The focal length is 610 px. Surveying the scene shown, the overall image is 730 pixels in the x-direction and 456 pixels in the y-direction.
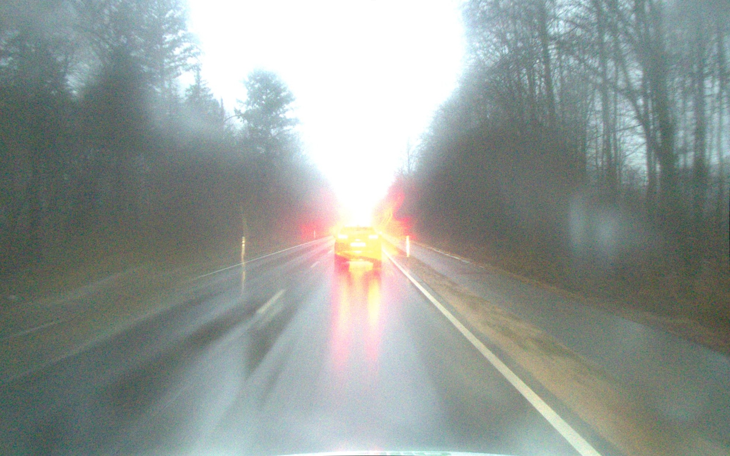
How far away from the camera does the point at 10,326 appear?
10.1m

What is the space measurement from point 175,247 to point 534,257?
71.2ft

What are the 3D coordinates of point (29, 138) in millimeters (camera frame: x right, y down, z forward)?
(-12126, -2908, 21795)

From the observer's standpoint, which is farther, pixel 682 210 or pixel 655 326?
pixel 682 210

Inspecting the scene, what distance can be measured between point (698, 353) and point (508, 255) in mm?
28424

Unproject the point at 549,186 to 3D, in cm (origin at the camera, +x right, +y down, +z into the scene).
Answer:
(1039, -214, 3579)

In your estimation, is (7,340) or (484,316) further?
(484,316)

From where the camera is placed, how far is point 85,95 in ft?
67.7

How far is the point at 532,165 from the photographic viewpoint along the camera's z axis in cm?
4167

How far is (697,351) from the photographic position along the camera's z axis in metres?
8.41

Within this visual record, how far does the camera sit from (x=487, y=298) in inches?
540

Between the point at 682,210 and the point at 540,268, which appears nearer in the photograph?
the point at 682,210

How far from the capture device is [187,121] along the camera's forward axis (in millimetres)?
42710

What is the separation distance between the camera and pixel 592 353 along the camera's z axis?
26.0 ft

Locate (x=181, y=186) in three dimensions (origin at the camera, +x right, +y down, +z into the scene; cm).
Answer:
(-1294, -247, 4203)

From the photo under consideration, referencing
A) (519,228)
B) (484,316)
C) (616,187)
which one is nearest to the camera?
(484,316)

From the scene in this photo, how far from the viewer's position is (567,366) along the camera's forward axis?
7203mm

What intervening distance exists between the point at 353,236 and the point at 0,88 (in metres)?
14.2

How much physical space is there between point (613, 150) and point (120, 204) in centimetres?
2412

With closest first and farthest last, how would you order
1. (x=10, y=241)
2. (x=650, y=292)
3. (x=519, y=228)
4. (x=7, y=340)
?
(x=7, y=340) → (x=650, y=292) → (x=10, y=241) → (x=519, y=228)

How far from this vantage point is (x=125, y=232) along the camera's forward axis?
40917mm

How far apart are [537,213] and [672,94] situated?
50.8 ft

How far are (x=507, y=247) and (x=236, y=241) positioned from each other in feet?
57.0
